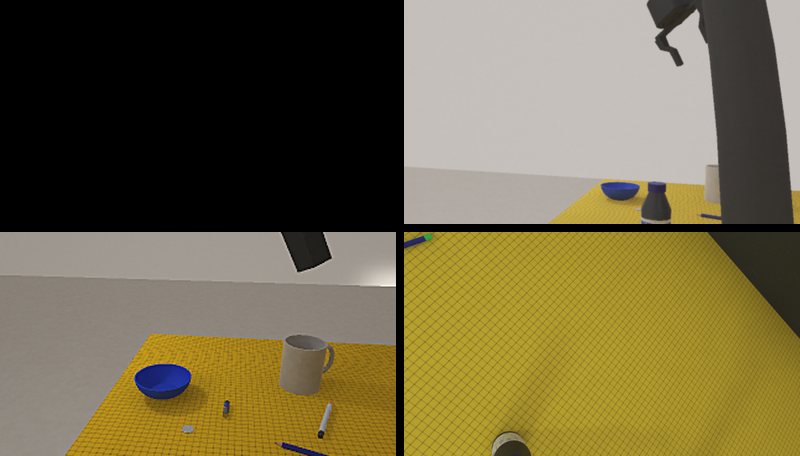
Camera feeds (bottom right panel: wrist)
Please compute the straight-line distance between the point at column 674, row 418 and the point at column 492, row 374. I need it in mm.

365 millimeters

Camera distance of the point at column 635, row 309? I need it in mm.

593 millimeters

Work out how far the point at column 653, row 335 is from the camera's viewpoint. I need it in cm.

60.2 centimeters

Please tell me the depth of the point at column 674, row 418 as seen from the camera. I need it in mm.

598 millimeters

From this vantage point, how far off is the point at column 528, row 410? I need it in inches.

19.4 inches

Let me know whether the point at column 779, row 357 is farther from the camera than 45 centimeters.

yes

